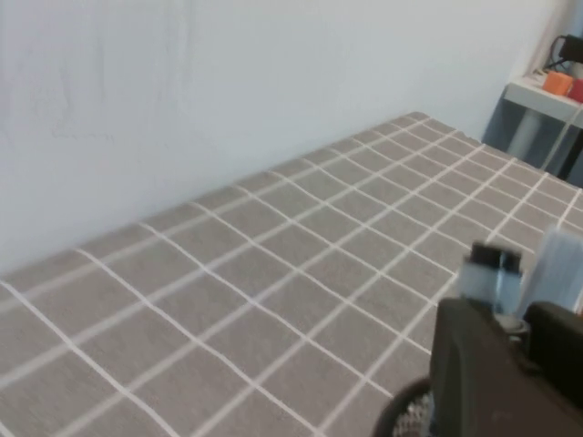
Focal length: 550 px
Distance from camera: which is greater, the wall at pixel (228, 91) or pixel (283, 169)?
Pixel (283, 169).
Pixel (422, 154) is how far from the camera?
Roughly 0.579 m.
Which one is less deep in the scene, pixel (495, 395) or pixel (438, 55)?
Pixel (495, 395).
